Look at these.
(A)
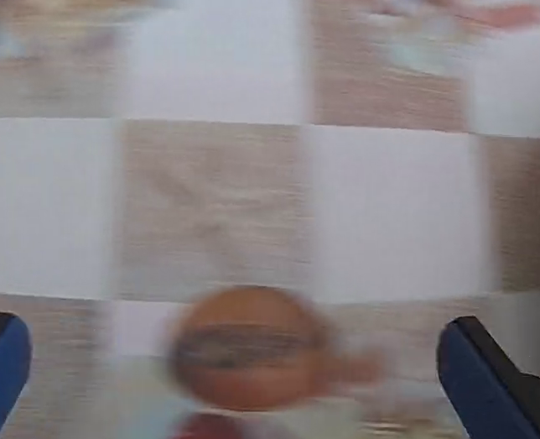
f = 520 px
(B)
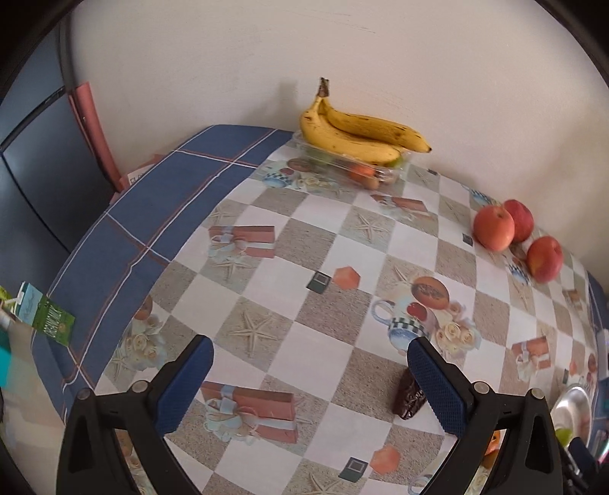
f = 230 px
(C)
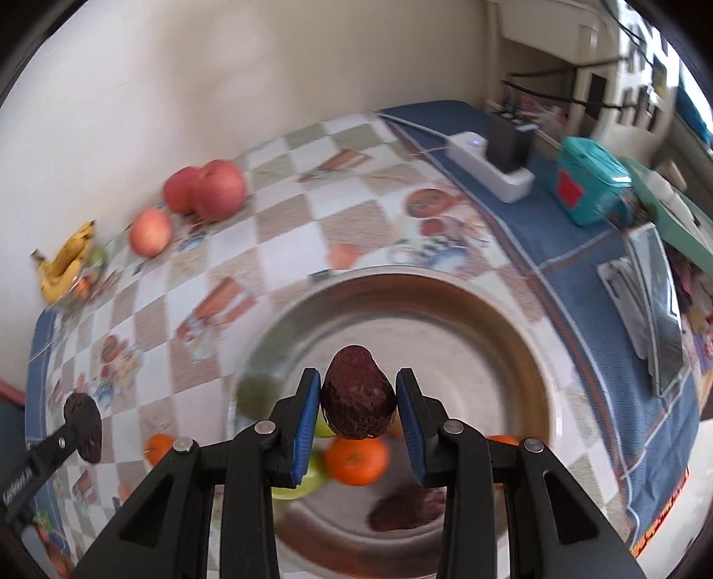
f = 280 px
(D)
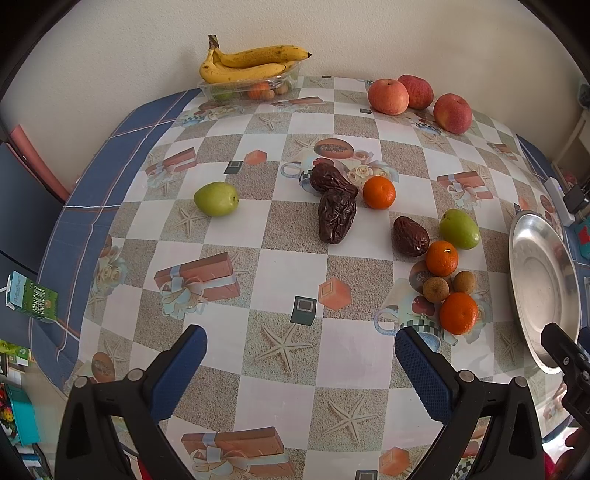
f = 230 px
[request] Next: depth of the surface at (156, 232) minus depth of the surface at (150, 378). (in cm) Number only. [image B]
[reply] 10.7
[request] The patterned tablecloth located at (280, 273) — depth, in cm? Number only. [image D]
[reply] 20.5
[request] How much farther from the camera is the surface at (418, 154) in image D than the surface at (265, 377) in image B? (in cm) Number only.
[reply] 5.7
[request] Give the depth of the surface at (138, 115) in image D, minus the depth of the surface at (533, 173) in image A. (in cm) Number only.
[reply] 20.7
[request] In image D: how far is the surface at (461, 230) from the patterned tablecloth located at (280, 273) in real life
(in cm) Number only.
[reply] 18.5
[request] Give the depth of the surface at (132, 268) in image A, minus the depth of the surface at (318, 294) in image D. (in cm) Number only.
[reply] -4.4
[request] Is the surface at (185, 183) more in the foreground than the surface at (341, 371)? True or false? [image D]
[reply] false
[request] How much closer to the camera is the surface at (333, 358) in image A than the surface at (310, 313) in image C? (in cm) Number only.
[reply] 4.8
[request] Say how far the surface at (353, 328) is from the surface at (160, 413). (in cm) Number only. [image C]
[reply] 21.1
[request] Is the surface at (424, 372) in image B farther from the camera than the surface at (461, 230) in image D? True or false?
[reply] false
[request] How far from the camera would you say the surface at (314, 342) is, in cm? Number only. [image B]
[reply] 21.6
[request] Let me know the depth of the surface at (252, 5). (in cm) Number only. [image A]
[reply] 17.7
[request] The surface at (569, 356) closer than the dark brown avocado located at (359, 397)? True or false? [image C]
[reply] false
